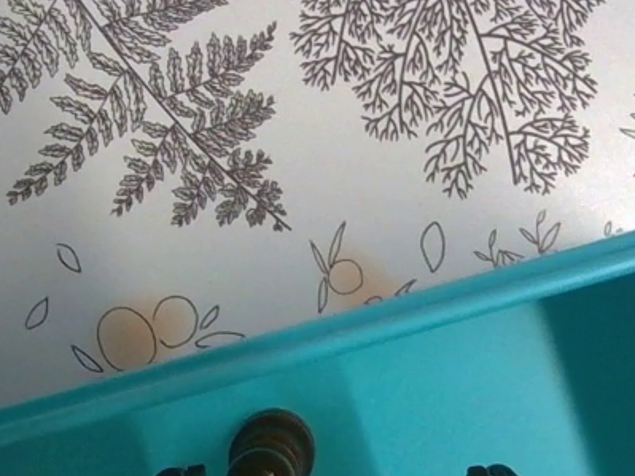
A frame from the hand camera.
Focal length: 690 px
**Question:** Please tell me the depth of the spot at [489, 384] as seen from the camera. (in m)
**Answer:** 0.127 meters

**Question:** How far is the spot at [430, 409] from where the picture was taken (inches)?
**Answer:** 5.0 inches

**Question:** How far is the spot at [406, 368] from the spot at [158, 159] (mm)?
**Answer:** 62 millimeters

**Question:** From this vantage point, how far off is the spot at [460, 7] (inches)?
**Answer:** 5.4 inches

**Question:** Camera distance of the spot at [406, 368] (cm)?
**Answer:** 12.8 centimeters

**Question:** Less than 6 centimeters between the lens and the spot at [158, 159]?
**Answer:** no

